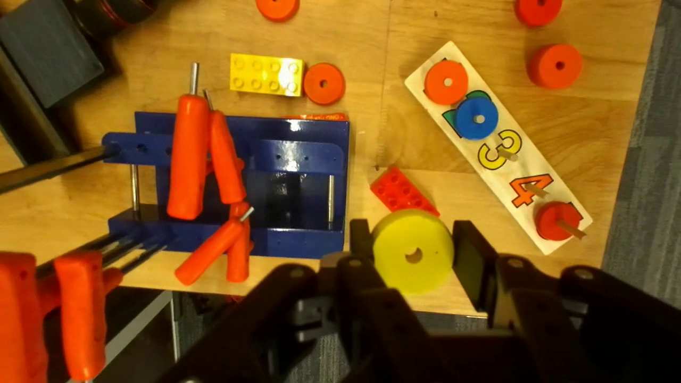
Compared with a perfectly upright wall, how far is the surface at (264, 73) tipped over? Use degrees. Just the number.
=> 87
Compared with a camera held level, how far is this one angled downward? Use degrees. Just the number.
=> 77
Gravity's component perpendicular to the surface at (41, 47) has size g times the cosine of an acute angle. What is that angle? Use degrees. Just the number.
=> 2
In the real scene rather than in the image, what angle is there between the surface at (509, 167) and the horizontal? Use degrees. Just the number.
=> 3
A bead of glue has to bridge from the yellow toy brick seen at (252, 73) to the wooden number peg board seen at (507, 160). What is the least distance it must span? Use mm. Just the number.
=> 90
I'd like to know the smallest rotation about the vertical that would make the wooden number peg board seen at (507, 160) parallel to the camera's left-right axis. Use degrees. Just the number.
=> 49
